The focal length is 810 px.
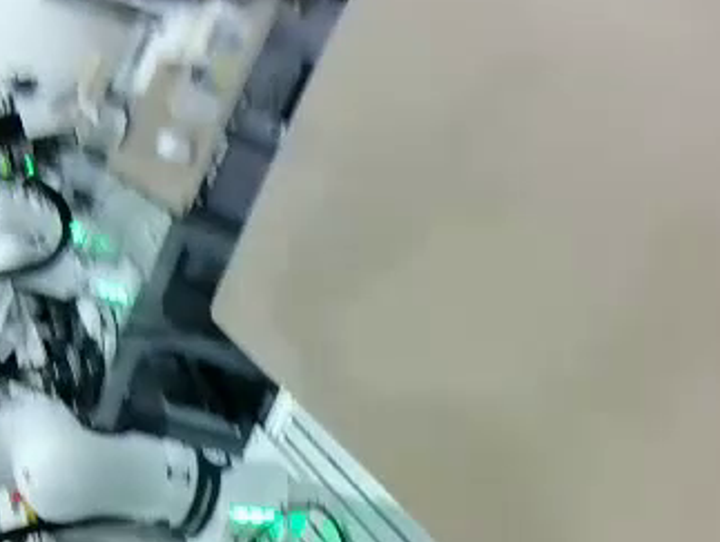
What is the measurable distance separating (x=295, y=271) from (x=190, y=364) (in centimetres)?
165.6

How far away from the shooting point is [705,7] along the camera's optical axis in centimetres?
62.5

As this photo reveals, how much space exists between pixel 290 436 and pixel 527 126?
638 millimetres

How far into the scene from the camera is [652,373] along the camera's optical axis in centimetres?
55.1

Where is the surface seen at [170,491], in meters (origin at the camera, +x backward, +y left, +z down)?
(-1.028, 0.254, 0.292)

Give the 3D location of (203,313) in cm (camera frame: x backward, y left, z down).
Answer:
(-228.3, 44.7, 11.7)

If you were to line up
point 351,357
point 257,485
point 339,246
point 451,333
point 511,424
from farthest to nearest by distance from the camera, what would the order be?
point 257,485 > point 339,246 > point 351,357 > point 451,333 > point 511,424

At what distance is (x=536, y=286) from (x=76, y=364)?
213.1cm

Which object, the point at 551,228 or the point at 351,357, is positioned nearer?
the point at 551,228

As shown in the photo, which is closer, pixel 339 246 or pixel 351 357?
pixel 351 357

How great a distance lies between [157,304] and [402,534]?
1.400 meters

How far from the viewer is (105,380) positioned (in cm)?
221.2

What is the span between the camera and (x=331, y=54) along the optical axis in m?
1.198

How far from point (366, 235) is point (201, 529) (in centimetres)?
49.4

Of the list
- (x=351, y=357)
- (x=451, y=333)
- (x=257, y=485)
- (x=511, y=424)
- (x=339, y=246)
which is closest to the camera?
(x=511, y=424)

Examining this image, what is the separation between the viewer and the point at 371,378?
0.832 m

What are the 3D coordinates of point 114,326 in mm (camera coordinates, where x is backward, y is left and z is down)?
(-2220, 696, 148)

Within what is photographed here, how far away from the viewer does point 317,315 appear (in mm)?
961

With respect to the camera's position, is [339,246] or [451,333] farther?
[339,246]

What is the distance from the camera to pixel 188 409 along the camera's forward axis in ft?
8.720

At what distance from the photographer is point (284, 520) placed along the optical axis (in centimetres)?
110.6

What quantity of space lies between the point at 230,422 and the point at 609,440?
7.530 feet

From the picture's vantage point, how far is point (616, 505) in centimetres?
53.4
